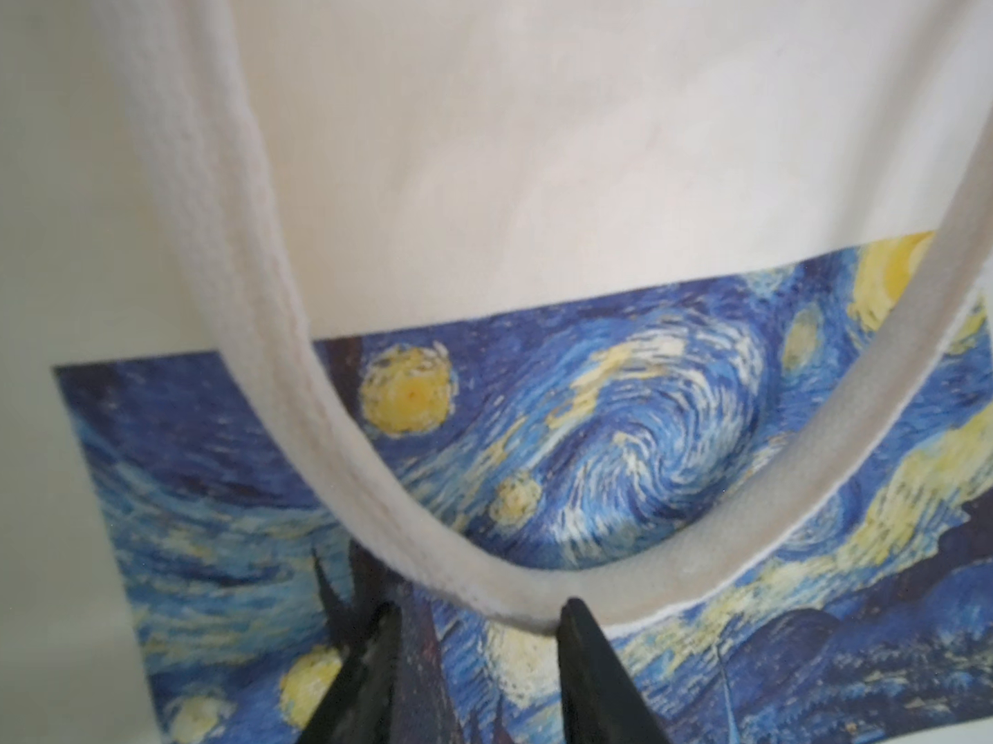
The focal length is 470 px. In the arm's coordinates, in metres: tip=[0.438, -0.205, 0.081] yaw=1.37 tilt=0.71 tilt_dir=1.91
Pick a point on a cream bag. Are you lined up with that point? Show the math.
Cream bag: at (622, 211)
Where the gripper would land, going straight down: (447, 596)
Offset right in the image: about 0.034 m
Offset up in the image: about 0.080 m
Image right, in the arm's axes = (cos(yaw), sin(yaw)) = (cos(1.37), sin(1.37)) = (0.199, 0.980)
Image up, in the arm's axes = (-sin(yaw), cos(yaw)) = (-0.980, 0.199)
Move = offset right * image right + offset up * image up = 0.034 * (0.199, 0.980) + 0.080 * (-0.980, 0.199) = (-0.072, 0.049) m
Target = tip + move = (0.438, -0.205) + (-0.072, 0.049) = (0.366, -0.156) m
Distance to move = sqrt((-0.072)^2 + 0.049^2) = 0.087 m
Lined up (within 0.02 m)? 0.087 >= 0.02, so no
